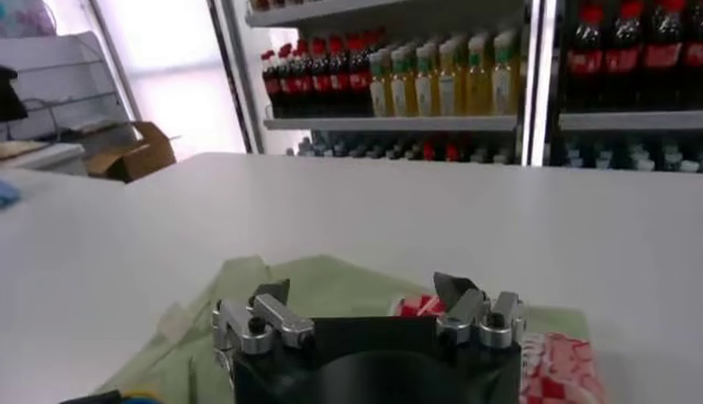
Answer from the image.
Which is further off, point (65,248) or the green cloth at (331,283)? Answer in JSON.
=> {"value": "point (65,248)"}
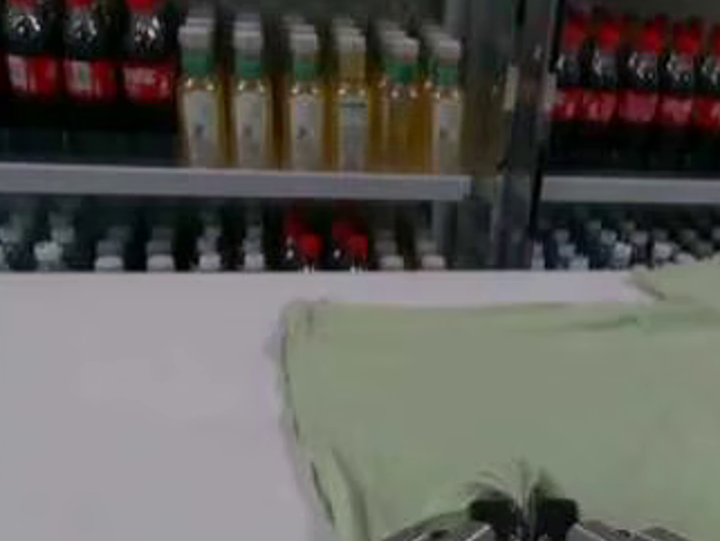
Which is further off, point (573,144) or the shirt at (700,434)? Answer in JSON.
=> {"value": "point (573,144)"}
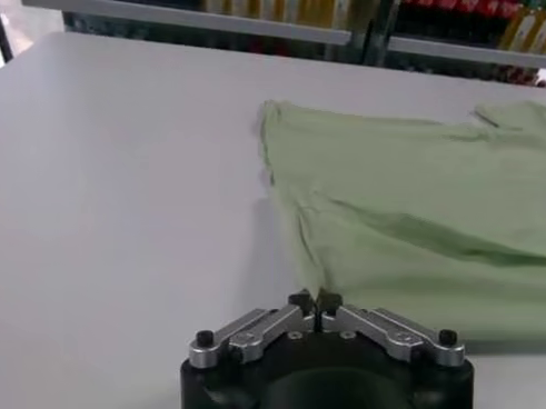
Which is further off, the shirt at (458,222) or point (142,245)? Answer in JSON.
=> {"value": "shirt at (458,222)"}
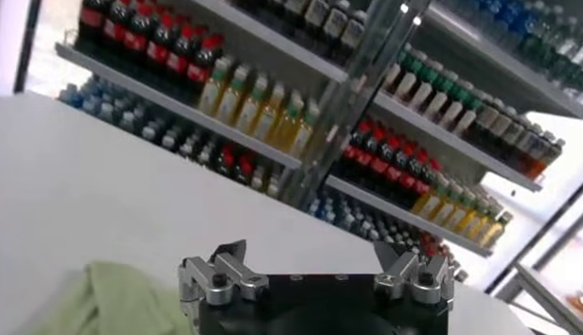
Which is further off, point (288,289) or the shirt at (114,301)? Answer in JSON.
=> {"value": "shirt at (114,301)"}
